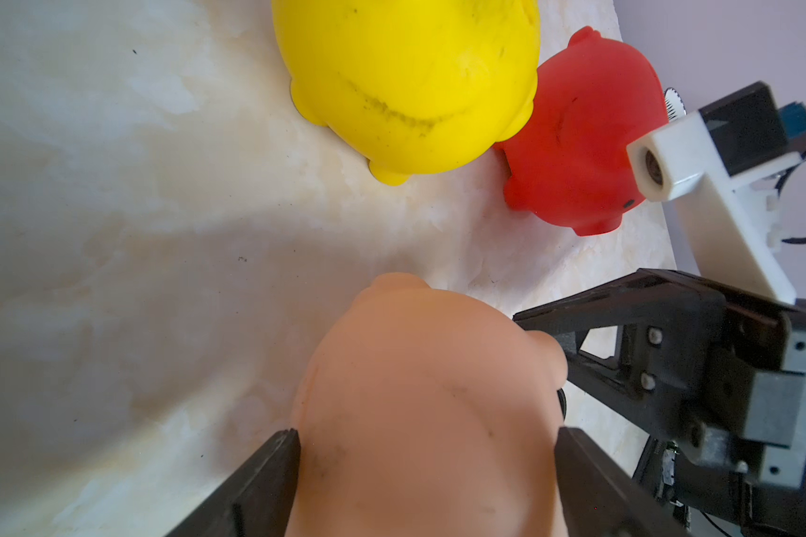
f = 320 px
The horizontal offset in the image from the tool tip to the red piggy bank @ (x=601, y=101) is 4.2 in right.
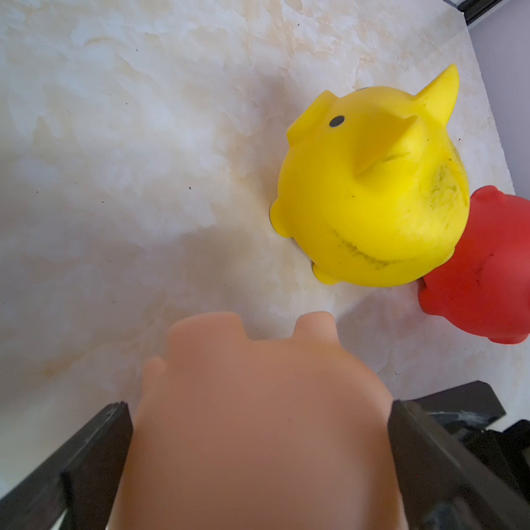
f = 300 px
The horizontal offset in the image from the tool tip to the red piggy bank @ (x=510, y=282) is 7.4 in right.
